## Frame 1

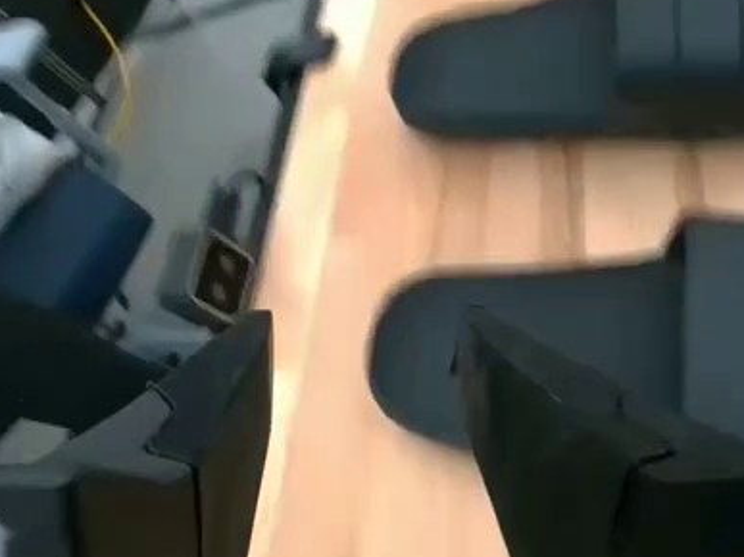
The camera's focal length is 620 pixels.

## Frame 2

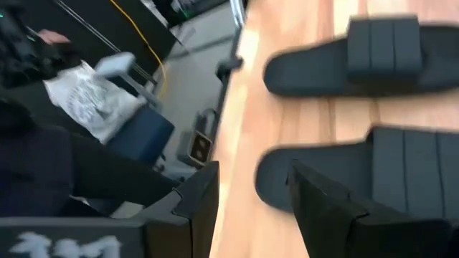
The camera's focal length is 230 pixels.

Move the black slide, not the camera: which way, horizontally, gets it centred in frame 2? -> left
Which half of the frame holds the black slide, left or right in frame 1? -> right
